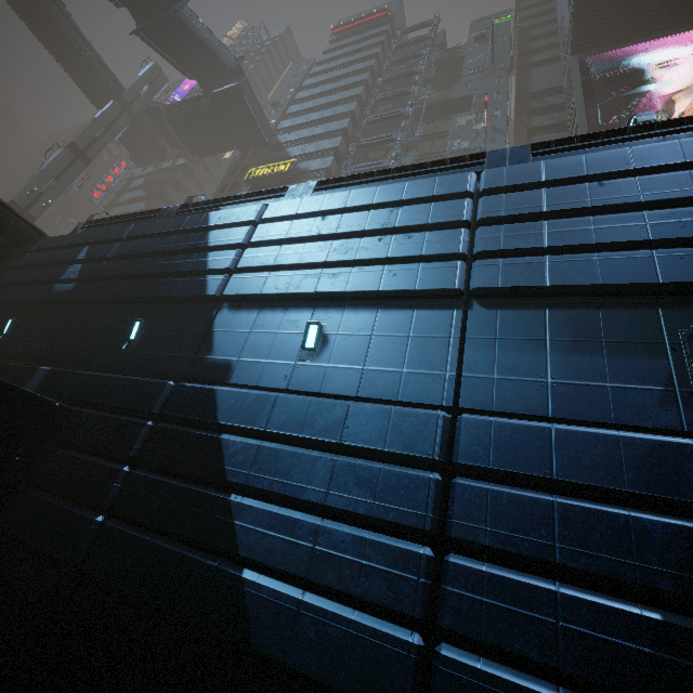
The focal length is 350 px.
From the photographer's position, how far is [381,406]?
18.9 ft

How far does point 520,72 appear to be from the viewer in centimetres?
3675

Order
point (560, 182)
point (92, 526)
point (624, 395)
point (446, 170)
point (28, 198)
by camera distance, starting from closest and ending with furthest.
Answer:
point (624, 395), point (92, 526), point (560, 182), point (446, 170), point (28, 198)

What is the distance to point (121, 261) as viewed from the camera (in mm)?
11594

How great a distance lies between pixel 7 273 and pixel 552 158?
20.1m

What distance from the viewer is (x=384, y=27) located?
4241 centimetres

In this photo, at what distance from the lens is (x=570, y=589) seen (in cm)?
387

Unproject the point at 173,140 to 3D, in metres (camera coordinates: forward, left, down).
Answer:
(42.28, 21.07, -25.17)

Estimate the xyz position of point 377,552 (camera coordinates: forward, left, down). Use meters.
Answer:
(4.64, -0.41, 2.76)

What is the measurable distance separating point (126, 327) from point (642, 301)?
11750mm

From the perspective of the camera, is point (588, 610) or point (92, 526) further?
point (92, 526)

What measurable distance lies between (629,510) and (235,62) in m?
42.4

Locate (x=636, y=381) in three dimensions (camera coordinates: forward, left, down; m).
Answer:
(4.88, -4.08, 0.50)

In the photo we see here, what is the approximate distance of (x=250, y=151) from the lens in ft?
132

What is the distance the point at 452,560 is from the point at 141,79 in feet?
186

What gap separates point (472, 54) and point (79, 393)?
48.4 meters

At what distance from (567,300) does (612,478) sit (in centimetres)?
293

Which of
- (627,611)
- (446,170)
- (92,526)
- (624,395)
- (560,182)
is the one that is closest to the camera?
(627,611)

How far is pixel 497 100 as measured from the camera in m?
31.6

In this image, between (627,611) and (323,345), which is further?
(323,345)

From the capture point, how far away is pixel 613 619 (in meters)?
3.61

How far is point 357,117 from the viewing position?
34.5 m

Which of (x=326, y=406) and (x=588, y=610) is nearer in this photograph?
(x=588, y=610)
